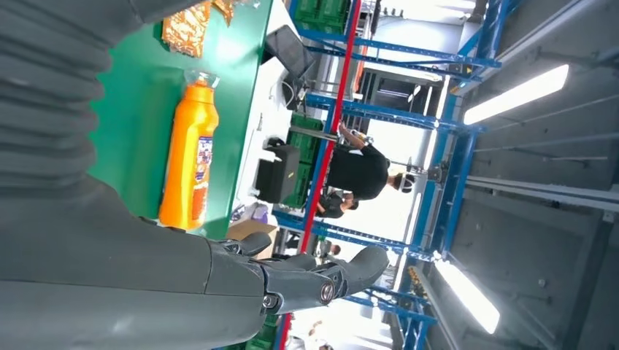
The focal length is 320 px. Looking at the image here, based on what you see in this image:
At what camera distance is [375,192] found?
8.343ft

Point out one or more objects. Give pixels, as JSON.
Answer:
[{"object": "bottle", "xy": [189, 156]}]
